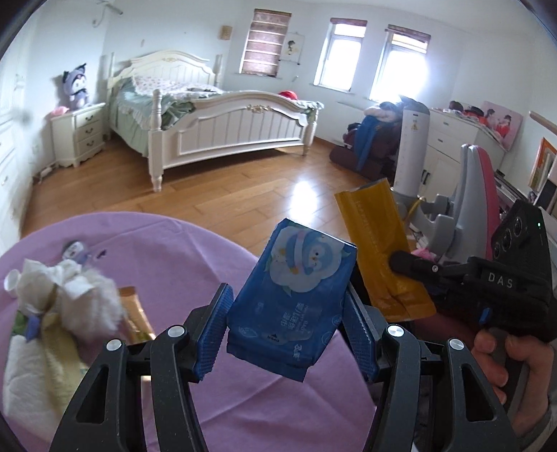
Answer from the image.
The camera's distance to the white bed @ x=216, y=117 comes out to 151.2 centimetres.
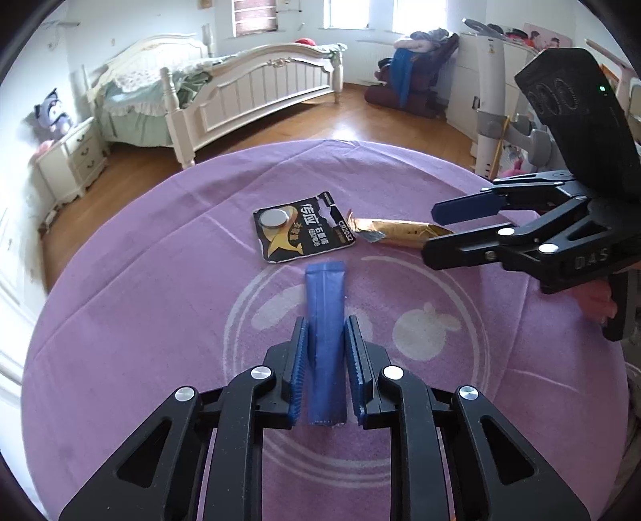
The camera's distance to the round bench @ x=132, y=289 comes out to 13.8 centimetres.
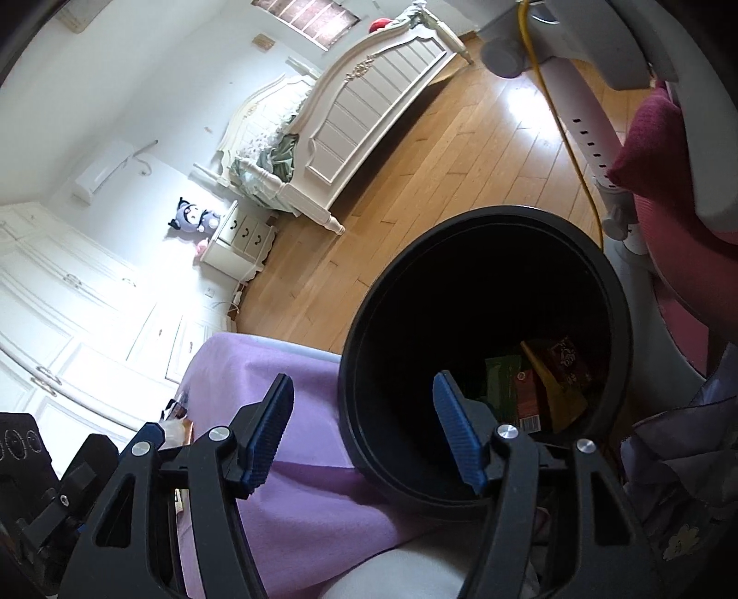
The camera's distance to the dark red wrapper @ x=565, y=357 comes out to 32.5 centimetres.
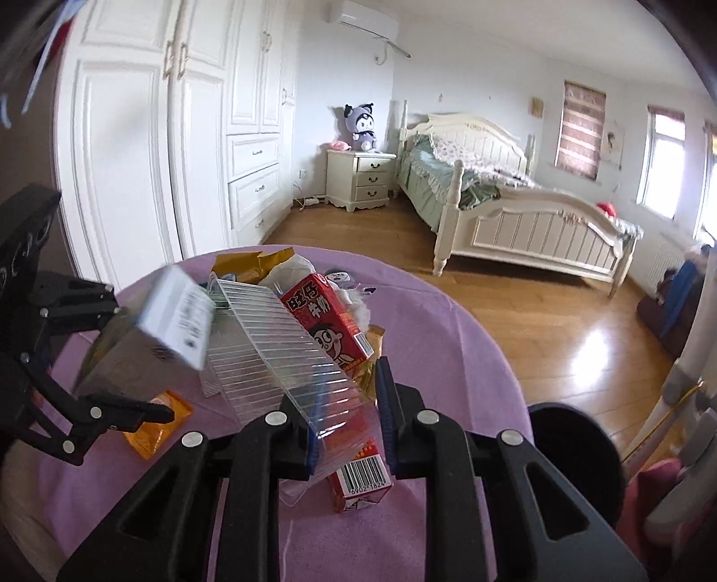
The camera's distance to the point at x=501, y=134 comes out to 279.4 centimetres.
